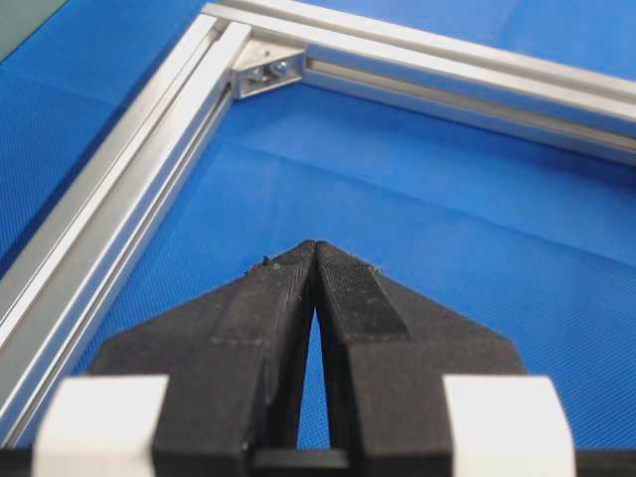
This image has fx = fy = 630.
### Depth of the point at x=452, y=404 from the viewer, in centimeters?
6.6 centimetres

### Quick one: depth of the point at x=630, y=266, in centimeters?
27.4 centimetres

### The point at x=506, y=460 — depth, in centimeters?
6.2 centimetres

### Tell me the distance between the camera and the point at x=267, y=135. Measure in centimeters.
30.8 centimetres

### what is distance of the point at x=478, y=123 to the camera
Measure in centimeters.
31.9 centimetres

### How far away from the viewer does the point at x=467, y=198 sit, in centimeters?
29.2 centimetres

